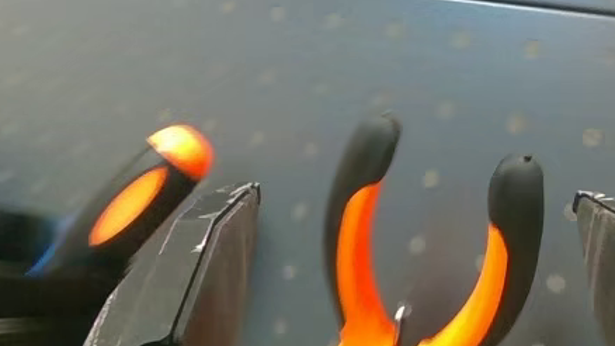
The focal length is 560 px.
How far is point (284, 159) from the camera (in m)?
0.23
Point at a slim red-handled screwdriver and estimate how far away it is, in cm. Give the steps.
Pixel: (101, 235)
Endpoints: (70, 266), (201, 135)
Size in pixels = √((201 − 70)² + (266 − 135)²) = 185 px
Physical size ≈ 6.2 cm
Distance = focal length × physical size / size in pixels = 560 × 6.2 / 185 = 18.8 cm
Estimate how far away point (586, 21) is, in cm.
17.9
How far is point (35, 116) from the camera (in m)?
0.28
